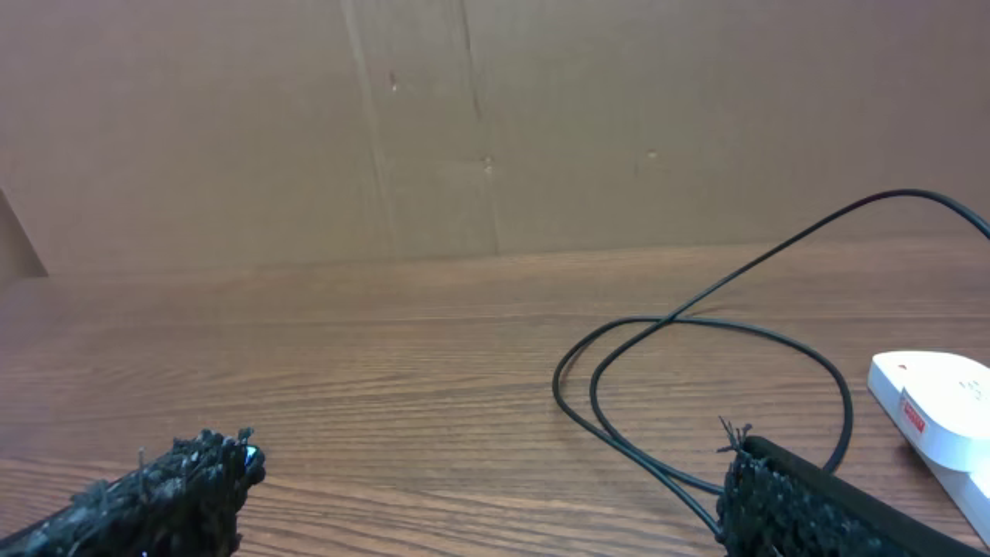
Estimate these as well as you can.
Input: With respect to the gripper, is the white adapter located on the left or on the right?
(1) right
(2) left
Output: (1) right
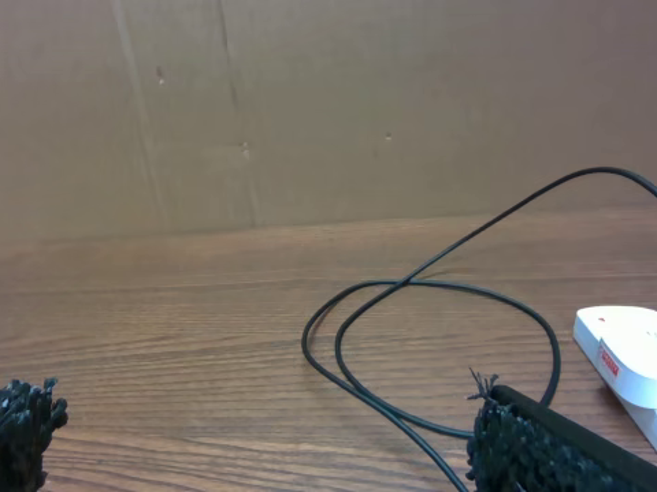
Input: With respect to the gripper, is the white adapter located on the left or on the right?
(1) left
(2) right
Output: (2) right
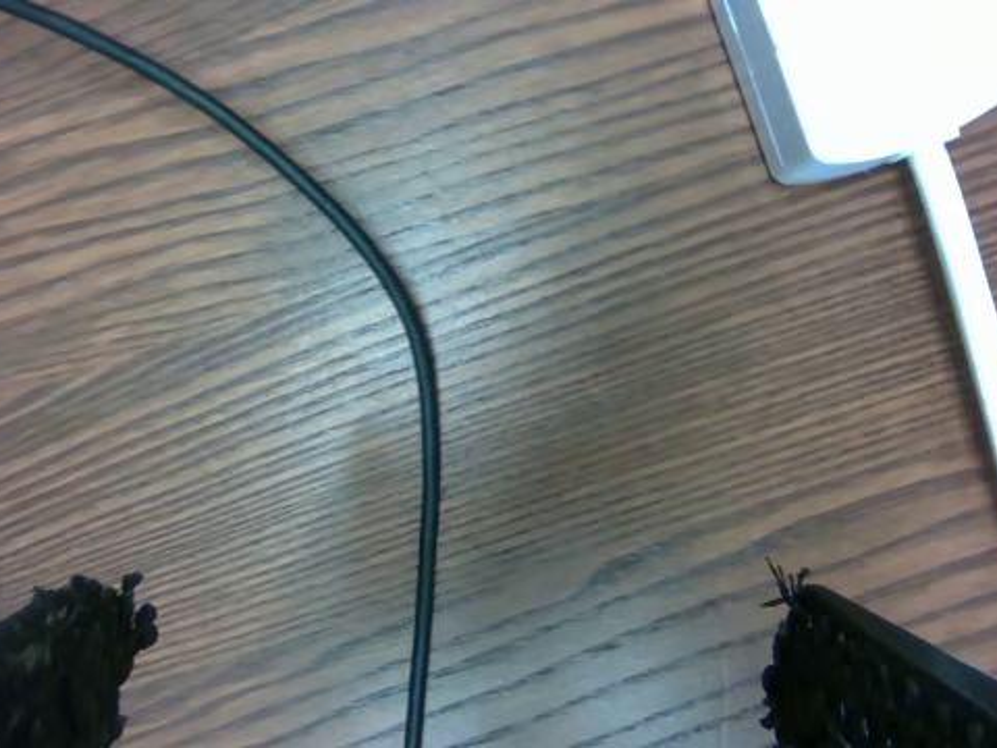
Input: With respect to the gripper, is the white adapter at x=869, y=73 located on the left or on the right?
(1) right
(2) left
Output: (1) right
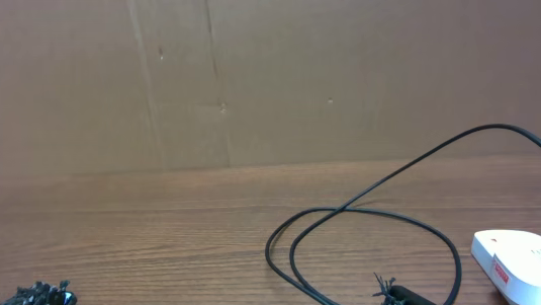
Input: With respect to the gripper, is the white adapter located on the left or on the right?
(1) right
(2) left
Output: (1) right
